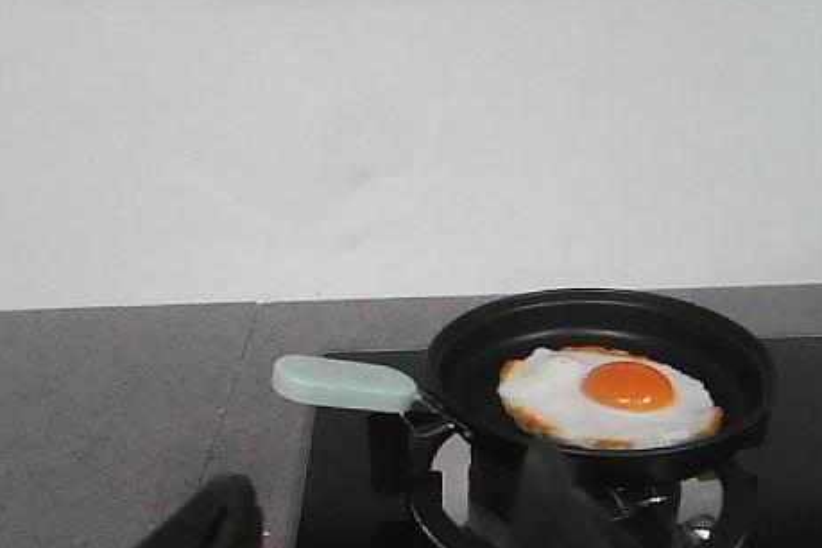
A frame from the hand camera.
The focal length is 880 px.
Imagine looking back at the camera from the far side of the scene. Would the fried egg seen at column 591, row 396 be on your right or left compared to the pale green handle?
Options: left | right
left
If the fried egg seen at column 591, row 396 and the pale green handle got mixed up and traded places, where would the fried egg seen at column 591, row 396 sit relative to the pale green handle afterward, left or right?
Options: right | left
left
